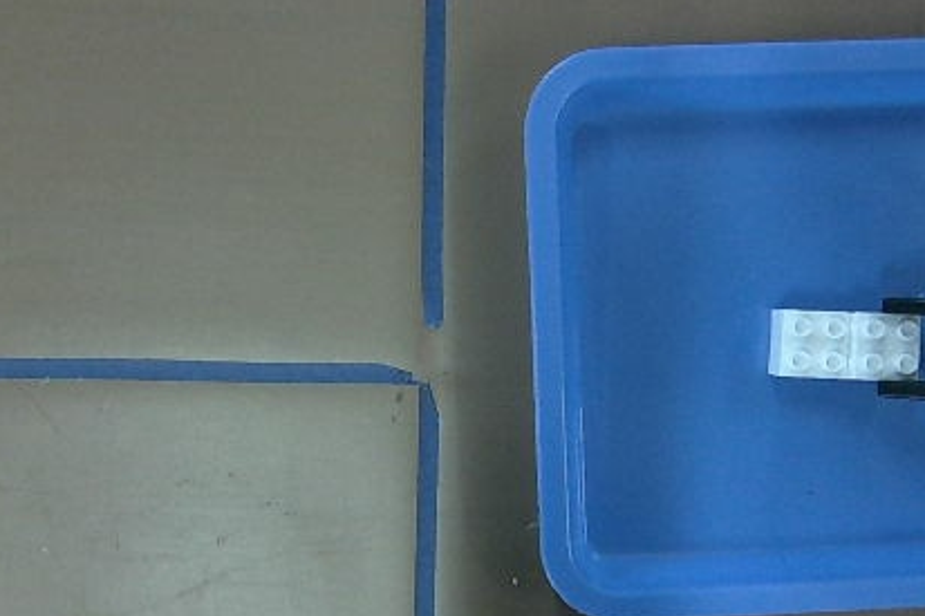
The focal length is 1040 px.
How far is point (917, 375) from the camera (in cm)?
51.8
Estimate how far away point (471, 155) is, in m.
0.505
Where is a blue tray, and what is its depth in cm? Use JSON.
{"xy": [715, 187], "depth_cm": 50.9}
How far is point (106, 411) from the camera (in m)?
0.508
